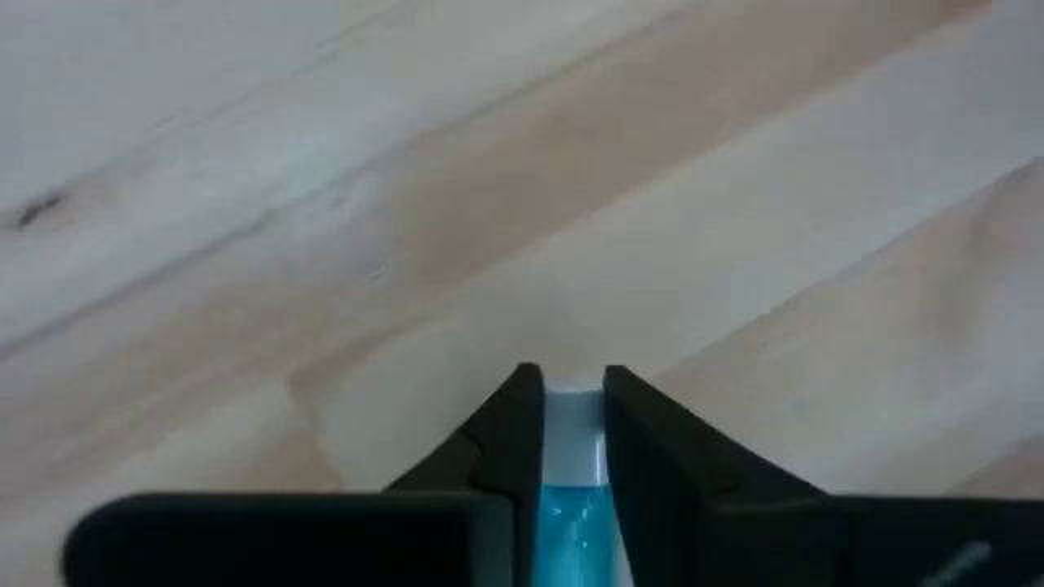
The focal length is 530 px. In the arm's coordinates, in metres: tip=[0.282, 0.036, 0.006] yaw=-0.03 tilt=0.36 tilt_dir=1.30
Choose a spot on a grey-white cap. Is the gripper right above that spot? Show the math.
Grey-white cap: pixel (575, 414)
Spot straight below the gripper: (572, 384)
Offset right in the picture ≈ 0.000 m
Offset up in the picture ≈ -0.006 m
Picture right, in the arm's axes = (cos(yaw), sin(yaw)) = (cos(-0.03), sin(-0.03)) = (1.000, -0.030)
Picture up, in the arm's axes = (-sin(yaw), cos(yaw)) = (0.030, 1.000)
Move = offset right · picture right + offset up · picture up = 0.000 · (1.000, -0.030) + (-0.006) · (0.030, 1.000) = (0.000, -0.006) m
Goal = tip + move = (0.282, 0.036) + (0.000, -0.006) = (0.282, 0.030) m
Length of the move = √(0.000² + (-0.006)²) = 0.006 m
Lined up (within 0.02 m)? 0.006 < 0.02, so yes
